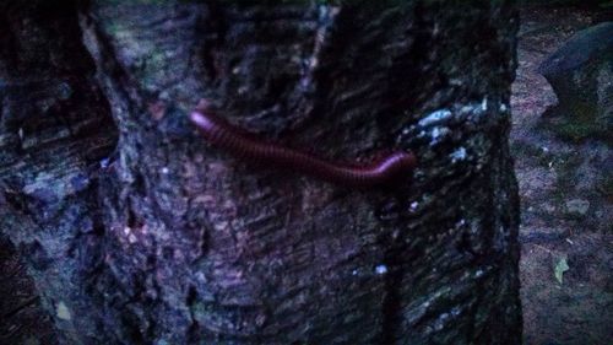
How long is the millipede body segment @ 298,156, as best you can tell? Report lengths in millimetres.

135

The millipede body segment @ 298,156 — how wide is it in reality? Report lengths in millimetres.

12

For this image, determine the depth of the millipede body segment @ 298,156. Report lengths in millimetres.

505

